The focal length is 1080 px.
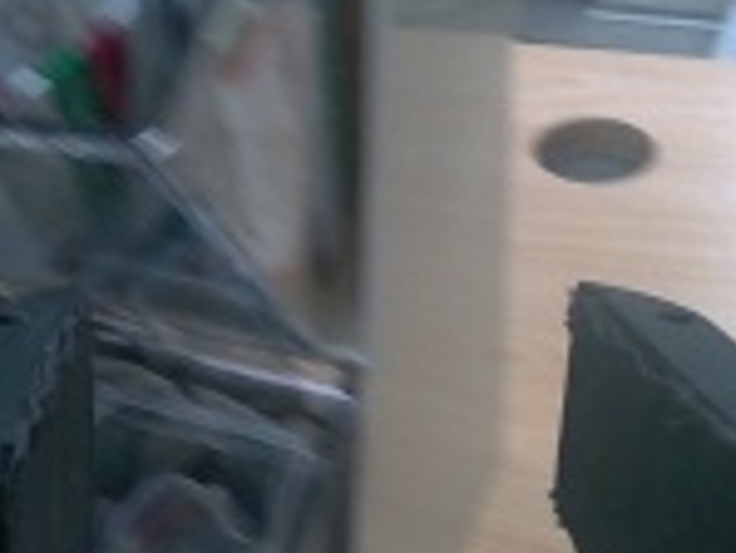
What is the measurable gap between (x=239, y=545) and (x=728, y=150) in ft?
1.03

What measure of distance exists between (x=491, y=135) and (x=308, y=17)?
9.6 centimetres

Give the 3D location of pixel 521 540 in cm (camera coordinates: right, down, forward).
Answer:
(4.4, 7.8, 32.4)

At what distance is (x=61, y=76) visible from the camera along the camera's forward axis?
5.76 inches

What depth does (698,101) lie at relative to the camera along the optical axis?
495mm

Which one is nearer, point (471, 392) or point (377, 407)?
point (377, 407)

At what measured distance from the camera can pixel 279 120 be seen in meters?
0.17

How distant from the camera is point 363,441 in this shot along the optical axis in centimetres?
21.2

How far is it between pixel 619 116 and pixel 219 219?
0.37 m

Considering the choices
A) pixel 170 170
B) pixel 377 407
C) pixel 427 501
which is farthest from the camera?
pixel 427 501

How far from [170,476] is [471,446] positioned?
3.82 inches

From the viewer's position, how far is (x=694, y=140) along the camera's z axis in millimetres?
471

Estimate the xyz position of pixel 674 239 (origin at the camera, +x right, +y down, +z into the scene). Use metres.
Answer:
(0.114, -0.014, 0.424)

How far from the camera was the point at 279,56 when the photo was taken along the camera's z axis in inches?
6.33

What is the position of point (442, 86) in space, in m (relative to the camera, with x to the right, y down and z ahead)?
(0.014, -0.037, 0.213)

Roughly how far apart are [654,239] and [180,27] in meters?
0.31

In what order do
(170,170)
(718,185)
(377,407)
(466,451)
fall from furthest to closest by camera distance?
1. (718,185)
2. (466,451)
3. (377,407)
4. (170,170)

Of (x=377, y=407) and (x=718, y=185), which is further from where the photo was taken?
(x=718, y=185)

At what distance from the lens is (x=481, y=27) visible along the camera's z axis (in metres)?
0.23

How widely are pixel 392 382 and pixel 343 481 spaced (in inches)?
0.89

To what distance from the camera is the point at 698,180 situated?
451 mm

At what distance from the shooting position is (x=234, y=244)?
0.536 feet

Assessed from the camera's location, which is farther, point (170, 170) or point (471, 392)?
point (471, 392)
